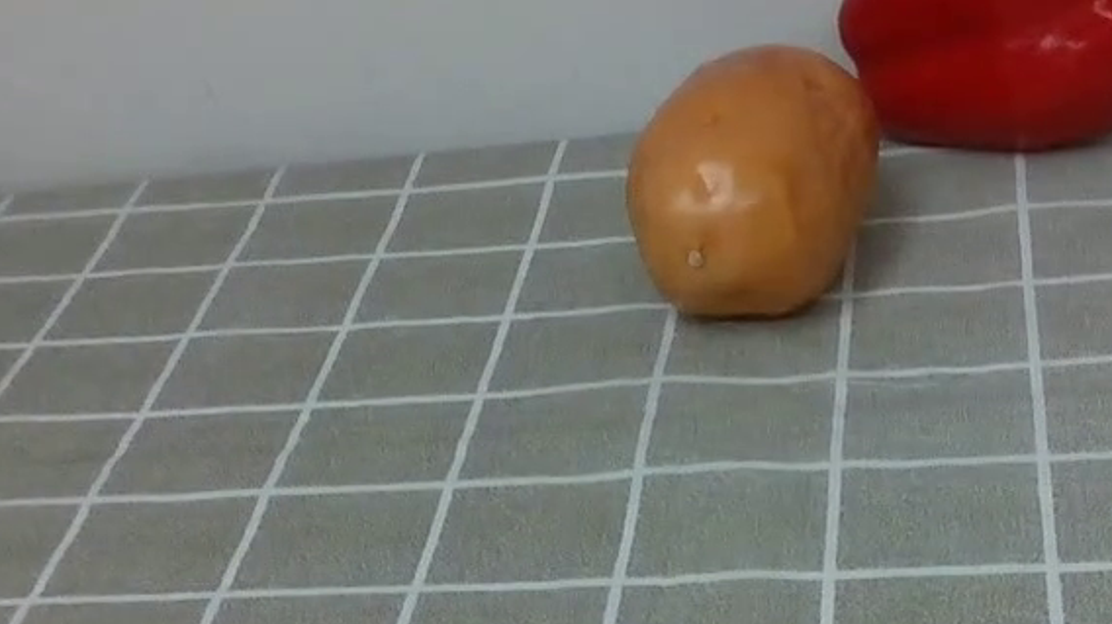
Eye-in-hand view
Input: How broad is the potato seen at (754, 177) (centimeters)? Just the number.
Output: 6.4
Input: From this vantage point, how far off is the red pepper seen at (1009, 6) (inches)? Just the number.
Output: 18.8
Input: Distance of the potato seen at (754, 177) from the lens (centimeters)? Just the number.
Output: 42.8
